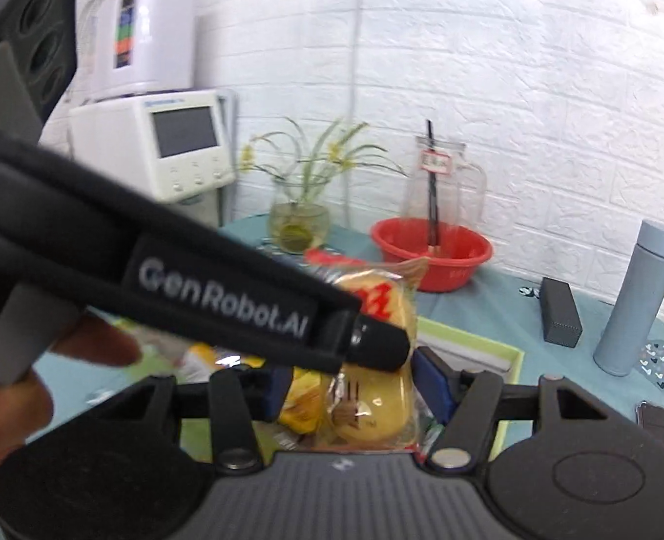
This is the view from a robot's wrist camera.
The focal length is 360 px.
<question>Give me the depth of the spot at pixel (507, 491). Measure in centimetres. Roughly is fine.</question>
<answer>about 4 centimetres</answer>
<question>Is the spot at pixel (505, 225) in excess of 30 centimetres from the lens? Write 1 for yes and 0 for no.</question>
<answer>1</answer>
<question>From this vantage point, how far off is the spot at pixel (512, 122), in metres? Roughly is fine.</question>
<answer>about 0.49 metres</answer>
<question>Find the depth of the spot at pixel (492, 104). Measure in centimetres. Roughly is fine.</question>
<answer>about 50 centimetres</answer>
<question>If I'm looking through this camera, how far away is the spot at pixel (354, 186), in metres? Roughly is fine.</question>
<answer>about 0.68 metres</answer>
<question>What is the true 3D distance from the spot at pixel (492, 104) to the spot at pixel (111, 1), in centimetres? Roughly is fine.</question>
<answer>about 84 centimetres</answer>
